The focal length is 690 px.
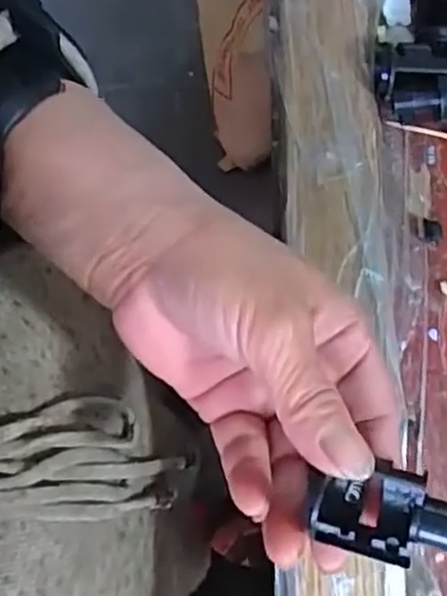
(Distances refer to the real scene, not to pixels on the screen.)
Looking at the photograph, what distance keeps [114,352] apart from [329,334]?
13.6 centimetres

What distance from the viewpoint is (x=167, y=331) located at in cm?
23.6

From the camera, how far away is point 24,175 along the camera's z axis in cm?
24.6

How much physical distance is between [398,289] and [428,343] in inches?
1.03

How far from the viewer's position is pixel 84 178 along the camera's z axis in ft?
0.77

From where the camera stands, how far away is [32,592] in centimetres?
27.1

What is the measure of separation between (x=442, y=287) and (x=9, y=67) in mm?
193

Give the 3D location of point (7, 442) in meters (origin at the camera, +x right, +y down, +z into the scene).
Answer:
(-0.073, 0.048, 0.268)

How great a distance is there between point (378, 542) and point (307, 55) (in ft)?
0.67

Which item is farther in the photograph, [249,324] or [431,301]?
[431,301]

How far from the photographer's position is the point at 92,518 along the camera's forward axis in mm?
289

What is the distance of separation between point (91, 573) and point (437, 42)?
0.851 ft

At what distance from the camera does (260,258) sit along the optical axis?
222mm

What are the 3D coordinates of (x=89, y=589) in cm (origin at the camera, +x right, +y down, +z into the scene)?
(-4.7, 10.6, 29.0)

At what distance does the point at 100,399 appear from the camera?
30.7cm

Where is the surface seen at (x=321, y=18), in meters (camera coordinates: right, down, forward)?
(0.045, -0.130, 0.304)

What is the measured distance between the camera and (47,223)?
9.71 inches

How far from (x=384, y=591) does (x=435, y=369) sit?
3.37 inches

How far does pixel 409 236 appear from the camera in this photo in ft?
0.99

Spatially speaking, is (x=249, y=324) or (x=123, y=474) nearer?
(x=249, y=324)
